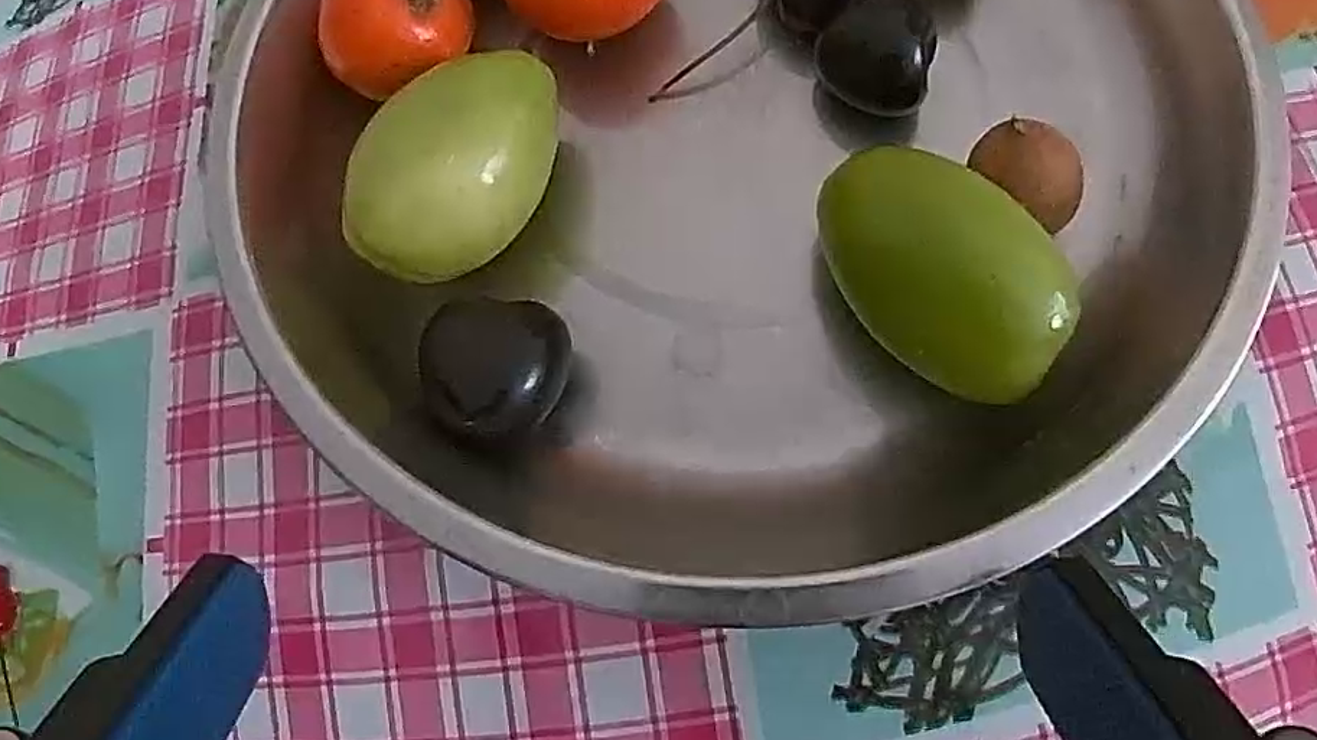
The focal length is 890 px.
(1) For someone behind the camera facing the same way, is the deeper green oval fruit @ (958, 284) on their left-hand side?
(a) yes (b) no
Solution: b
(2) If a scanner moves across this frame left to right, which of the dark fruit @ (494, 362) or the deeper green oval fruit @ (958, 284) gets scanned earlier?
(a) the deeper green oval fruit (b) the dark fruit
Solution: b
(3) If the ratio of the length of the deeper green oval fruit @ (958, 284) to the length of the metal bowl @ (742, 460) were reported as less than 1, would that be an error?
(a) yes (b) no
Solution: b
